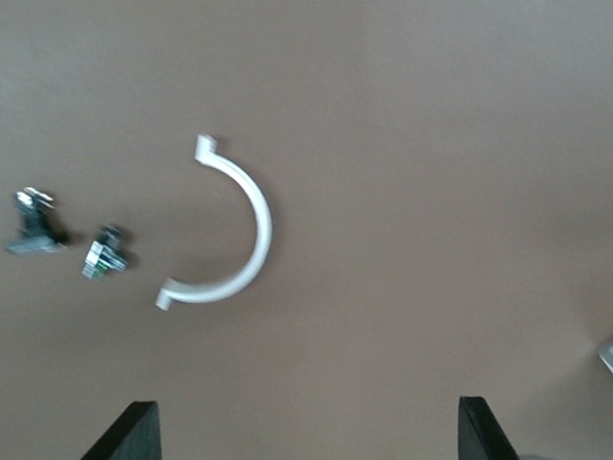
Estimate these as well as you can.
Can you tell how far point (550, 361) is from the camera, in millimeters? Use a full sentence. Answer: Point (550, 361) appears at a camera distance of 584 mm.
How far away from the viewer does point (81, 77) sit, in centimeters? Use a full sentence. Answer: Relative to the camera, point (81, 77) sits at a depth of 53.0 cm.
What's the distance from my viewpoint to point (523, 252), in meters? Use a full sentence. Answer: The camera is separated from point (523, 252) by 0.551 m.
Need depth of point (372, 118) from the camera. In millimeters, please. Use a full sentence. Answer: From where the picture was taken, point (372, 118) is about 523 mm away.
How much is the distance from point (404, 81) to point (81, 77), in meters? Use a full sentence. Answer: Taking depth into account, point (404, 81) and point (81, 77) are 0.329 m apart.
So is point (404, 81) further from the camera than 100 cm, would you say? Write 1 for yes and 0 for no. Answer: 0
